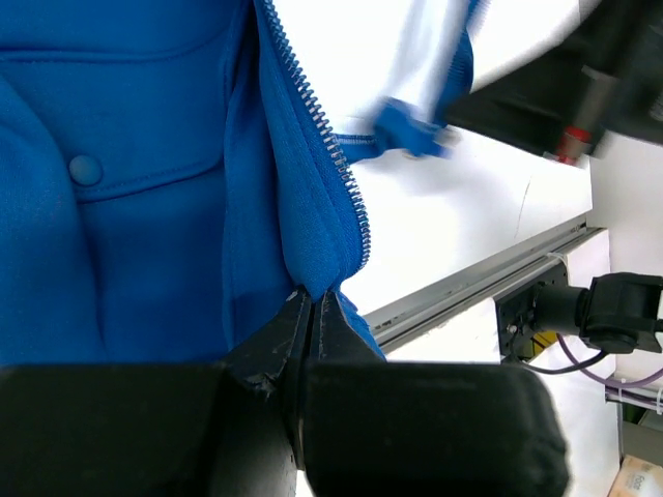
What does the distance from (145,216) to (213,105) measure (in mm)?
76

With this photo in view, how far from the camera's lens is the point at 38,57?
18.2 cm

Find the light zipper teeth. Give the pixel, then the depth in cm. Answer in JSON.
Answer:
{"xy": [334, 155], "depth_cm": 12.8}

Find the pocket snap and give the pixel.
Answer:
(85,170)

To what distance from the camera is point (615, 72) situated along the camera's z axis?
0.21 meters

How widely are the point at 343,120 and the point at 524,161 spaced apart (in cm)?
34.7

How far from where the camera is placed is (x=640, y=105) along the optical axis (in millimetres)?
209

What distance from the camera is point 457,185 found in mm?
448

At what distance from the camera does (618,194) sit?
703 mm

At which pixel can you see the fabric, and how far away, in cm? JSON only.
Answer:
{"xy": [312, 296], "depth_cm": 13.2}

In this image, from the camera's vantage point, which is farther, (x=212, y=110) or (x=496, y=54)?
(x=496, y=54)

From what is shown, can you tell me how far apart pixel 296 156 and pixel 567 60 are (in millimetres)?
201

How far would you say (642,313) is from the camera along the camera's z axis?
43.9 centimetres

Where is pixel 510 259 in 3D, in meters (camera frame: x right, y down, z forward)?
(0.241, 0.009, 0.548)

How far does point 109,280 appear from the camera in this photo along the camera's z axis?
0.21 meters

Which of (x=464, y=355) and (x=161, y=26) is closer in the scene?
(x=161, y=26)

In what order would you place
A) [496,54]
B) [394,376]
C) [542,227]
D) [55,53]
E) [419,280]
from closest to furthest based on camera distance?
1. [394,376]
2. [55,53]
3. [419,280]
4. [496,54]
5. [542,227]

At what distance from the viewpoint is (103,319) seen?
0.697ft

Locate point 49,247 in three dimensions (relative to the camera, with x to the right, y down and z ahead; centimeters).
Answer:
(-13.3, -0.2, 18.9)

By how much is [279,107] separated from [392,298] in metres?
0.28
